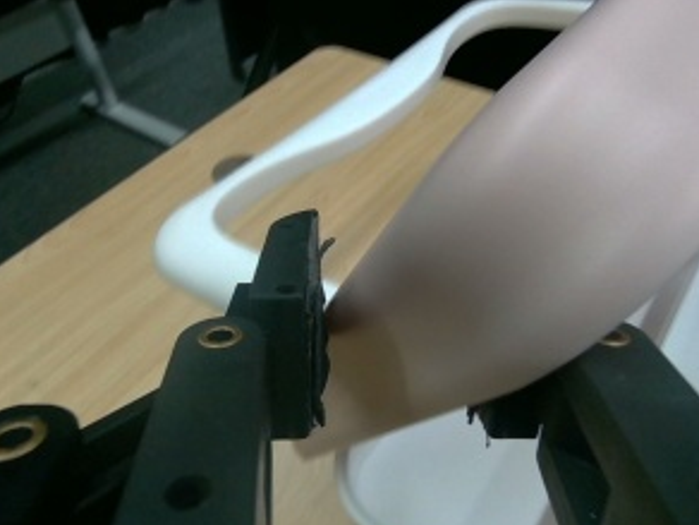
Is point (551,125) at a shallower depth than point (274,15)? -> Yes.
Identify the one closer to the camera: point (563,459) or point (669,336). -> Point (563,459).
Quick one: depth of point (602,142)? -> About 62 mm.
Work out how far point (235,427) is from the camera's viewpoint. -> About 60 mm.
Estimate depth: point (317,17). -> About 1328 mm.
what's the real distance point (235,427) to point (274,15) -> About 1502 mm.
